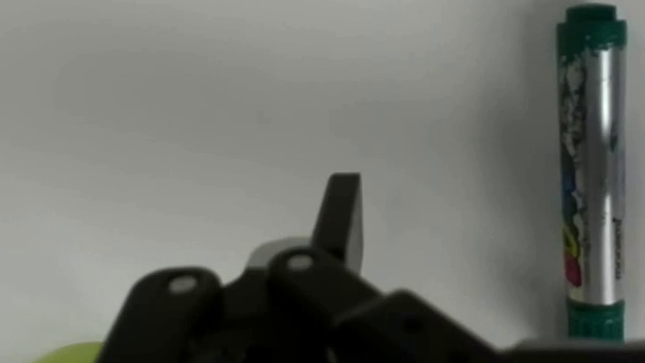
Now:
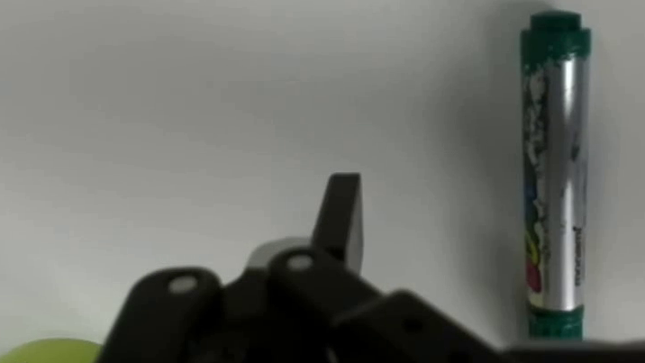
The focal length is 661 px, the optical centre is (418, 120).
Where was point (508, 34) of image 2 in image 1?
[543, 33]
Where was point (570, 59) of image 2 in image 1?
[607, 49]
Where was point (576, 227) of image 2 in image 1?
[615, 218]
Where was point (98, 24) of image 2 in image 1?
[141, 26]
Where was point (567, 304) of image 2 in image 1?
[607, 299]
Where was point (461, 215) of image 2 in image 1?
[498, 212]
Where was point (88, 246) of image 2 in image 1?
[125, 247]
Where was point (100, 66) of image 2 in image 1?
[142, 66]
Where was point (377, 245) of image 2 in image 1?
[413, 243]
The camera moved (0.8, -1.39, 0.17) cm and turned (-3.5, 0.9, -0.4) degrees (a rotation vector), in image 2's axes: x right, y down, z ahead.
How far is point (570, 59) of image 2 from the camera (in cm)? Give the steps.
In image 1: (607, 49)
Lens distortion: small
Corrected for the turn = (607, 49) rotated by (3.5, -0.9, 0.4) degrees = (598, 10)
Shift in y = 10 - 59 = -49 px
Pixels from centre = 10 - 120 = -110 px
Depth = (focal length * move down - pixels from centre * move ahead) / shift = (661 * (-1.39) - (-110) * 0.17) / (-49) = (-918.79 - (-18.7)) / (-49) = -900.09 / (-49) = 18.4 cm
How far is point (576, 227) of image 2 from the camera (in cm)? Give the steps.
In image 1: (615, 218)
Lens distortion: small
Corrected for the turn = (615, 218) rotated by (3.5, -0.9, 0.4) degrees = (602, 178)
Shift in y = 178 - 227 = -49 px
Pixels from centre = 178 - 120 = 58 px
Depth = (focal length * move down - pixels from centre * move ahead) / shift = (661 * (-1.39) - 58 * 0.17) / (-49) = (-918.79 - 9.86) / (-49) = -928.65 / (-49) = 19.0 cm
